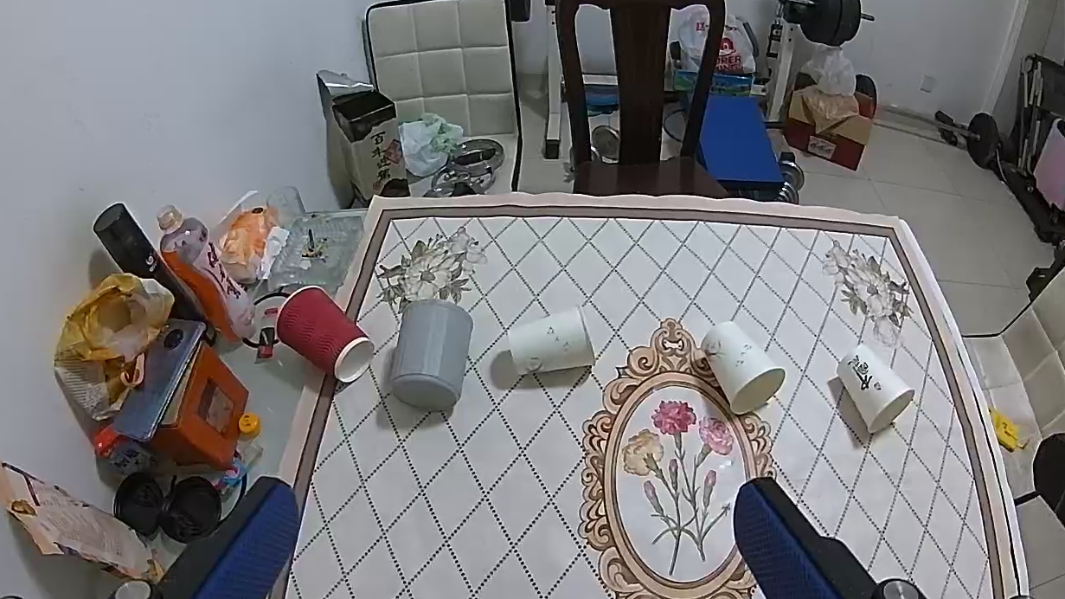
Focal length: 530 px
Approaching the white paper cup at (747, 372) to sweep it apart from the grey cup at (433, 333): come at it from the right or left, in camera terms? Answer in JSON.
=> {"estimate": "left"}
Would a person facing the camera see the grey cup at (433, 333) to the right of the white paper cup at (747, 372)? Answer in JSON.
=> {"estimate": "yes"}
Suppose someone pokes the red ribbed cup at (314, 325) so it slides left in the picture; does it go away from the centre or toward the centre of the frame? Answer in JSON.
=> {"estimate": "away from the centre"}
